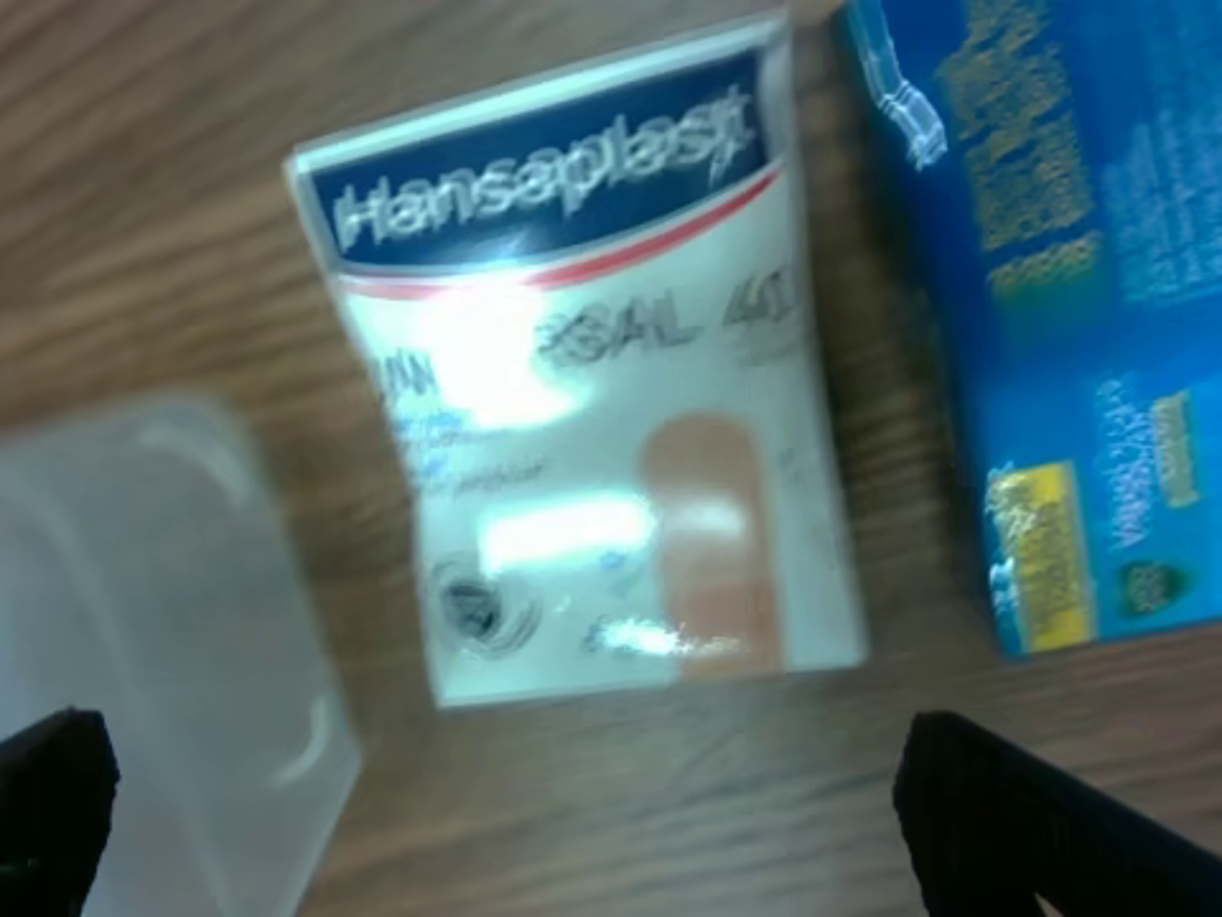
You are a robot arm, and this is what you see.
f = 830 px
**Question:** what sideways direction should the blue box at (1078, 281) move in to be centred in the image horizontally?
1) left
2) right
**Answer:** 1)

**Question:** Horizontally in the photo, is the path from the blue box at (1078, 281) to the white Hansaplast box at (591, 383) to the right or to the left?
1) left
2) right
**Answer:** 1)

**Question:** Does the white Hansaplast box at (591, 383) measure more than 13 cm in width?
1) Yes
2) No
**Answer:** 2)

